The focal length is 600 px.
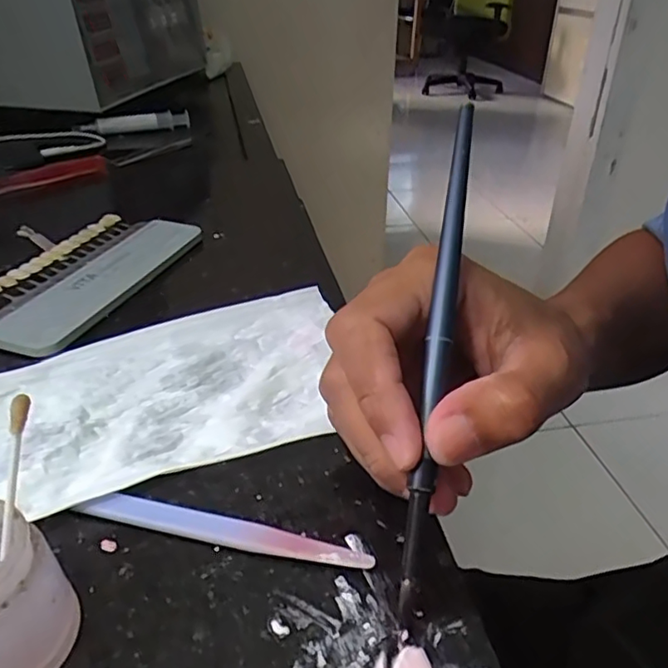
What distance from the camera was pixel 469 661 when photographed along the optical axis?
16.1 centimetres

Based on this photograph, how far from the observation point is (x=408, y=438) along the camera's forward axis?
171 mm

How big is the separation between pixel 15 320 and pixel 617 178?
152.0cm

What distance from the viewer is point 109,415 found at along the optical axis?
0.776ft

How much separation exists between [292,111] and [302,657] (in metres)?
1.184

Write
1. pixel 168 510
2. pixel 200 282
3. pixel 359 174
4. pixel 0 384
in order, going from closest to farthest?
pixel 168 510 < pixel 0 384 < pixel 200 282 < pixel 359 174

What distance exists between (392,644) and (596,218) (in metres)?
1.557

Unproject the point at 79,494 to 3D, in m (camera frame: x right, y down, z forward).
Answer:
(-0.084, 0.053, 0.198)

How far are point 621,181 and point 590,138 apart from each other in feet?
0.478

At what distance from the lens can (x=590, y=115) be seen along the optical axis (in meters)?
1.425

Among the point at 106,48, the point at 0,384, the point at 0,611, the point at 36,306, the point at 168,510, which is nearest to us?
the point at 0,611

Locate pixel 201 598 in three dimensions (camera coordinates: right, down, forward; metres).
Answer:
(-0.039, 0.077, 0.176)

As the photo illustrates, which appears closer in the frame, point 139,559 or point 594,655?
point 139,559

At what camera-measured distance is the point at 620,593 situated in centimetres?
37.7

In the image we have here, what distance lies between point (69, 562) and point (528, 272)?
1.523 m

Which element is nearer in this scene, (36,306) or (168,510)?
(168,510)

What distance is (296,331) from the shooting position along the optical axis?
0.291 m

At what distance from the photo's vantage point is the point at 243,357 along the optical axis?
0.273 m

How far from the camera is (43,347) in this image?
0.896 ft

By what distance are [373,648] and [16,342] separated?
0.209 metres

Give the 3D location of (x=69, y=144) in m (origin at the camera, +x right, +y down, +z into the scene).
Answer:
(-0.280, -0.200, 0.635)

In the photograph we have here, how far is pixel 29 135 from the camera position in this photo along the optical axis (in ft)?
2.195
